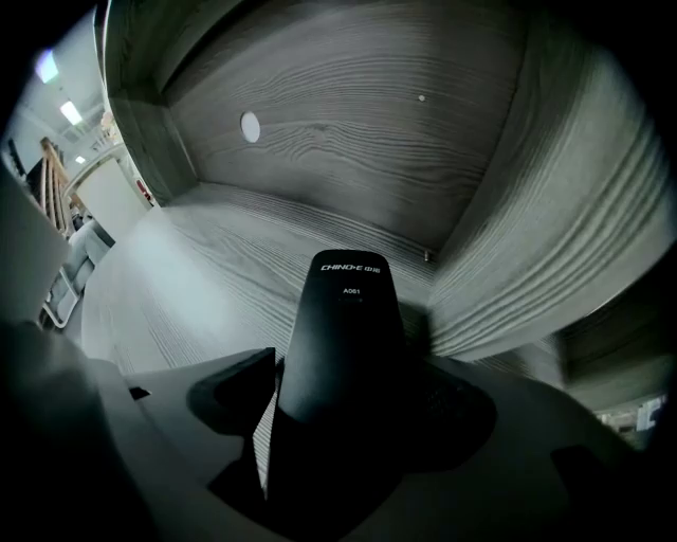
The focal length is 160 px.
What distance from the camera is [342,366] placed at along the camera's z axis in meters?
0.086

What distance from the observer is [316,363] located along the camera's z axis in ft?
0.288

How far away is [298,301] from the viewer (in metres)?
0.137

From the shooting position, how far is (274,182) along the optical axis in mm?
226

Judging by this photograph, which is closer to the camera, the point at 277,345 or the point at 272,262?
the point at 277,345

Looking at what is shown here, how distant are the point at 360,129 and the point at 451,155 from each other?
0.275 feet

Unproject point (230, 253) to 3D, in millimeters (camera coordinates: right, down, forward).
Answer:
(-128, -23, 171)

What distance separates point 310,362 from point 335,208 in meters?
0.184

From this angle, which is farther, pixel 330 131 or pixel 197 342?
pixel 330 131

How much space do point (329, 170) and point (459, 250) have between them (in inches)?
6.29

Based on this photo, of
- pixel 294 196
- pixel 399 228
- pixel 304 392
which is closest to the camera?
pixel 304 392

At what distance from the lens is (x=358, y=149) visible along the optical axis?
13.5cm

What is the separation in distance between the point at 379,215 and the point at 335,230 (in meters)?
0.055

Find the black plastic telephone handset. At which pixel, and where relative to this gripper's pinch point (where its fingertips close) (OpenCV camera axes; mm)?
[345, 307], offset (13, -31, -5)

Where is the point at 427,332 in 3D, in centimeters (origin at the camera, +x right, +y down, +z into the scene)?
(6.9, 4.6, 10.8)

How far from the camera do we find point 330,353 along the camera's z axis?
0.091 metres

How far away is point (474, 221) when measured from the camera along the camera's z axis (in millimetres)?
98

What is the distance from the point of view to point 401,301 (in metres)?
0.137
